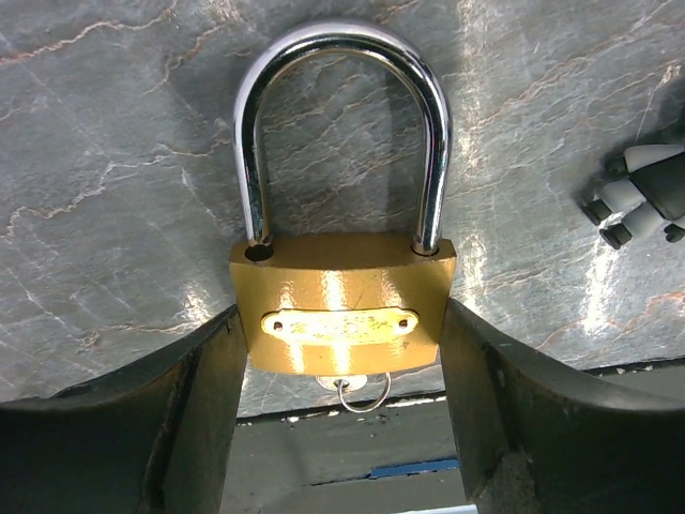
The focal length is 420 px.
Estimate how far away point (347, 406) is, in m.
0.187
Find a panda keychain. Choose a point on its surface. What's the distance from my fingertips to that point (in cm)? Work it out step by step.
Where the fingertips would meet: at (344, 311), depth ≈ 14.9 cm
Panda keychain: at (653, 187), depth ≈ 11.0 cm
Forward = object depth - fingertip depth = 11.0 - 14.9 = -3.9 cm
Right of the fingertips ≈ 8.2 cm
Down from the fingertips ≈ -3.7 cm
Total distance = √(forward² + right² + down²) = √((-3.9)² + 8.2² + (-3.7)²) = 9.8 cm
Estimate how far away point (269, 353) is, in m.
0.136
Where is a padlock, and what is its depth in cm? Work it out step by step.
Position in the image: (334, 304)
Edge pixels: (242, 198), (442, 198)
Size in the image = 442 - 242 = 200 px
Real size ≈ 5.4 cm
Depth = focal length · real size / size in the image = 420 · 5.4 / 200 = 11.3 cm
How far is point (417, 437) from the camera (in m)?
0.207
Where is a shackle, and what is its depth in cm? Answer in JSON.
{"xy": [340, 36], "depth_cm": 8.8}
